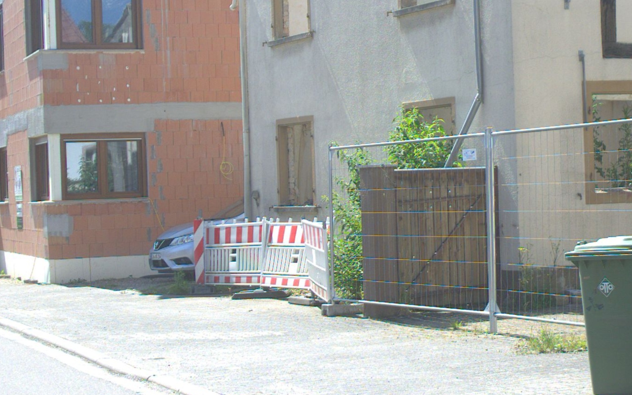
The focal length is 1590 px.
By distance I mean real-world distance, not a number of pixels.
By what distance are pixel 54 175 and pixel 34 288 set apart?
10.8 ft

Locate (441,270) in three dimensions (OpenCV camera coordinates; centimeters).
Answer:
(145, 84, 1838)

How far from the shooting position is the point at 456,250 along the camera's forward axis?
18.5 m

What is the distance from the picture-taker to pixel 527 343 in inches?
588

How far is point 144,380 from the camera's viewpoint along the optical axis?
13.9 m

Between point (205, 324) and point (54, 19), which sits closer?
point (205, 324)

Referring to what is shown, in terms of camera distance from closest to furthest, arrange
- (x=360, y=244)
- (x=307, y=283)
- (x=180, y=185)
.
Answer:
1. (x=360, y=244)
2. (x=307, y=283)
3. (x=180, y=185)

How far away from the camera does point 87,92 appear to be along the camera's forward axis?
2896 cm

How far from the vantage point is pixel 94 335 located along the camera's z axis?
723 inches

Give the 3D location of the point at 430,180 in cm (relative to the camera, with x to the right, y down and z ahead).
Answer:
(132, -20, 1833)

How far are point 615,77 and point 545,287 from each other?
8.84 ft

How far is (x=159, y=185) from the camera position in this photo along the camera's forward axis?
29.5 meters

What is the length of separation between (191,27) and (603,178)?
495 inches

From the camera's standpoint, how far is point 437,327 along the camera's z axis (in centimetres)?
1711

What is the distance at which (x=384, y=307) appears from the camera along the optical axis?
58.8ft

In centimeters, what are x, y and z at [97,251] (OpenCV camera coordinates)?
(-398, 99, 2907)

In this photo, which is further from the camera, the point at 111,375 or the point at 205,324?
the point at 205,324

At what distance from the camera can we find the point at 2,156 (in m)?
37.0

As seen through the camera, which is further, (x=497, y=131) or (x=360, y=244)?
(x=360, y=244)

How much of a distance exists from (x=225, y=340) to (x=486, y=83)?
4.80 m

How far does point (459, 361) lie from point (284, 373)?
5.02ft

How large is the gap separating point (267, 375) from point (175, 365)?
1.65m

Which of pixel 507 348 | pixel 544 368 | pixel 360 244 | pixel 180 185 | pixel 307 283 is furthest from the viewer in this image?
pixel 180 185
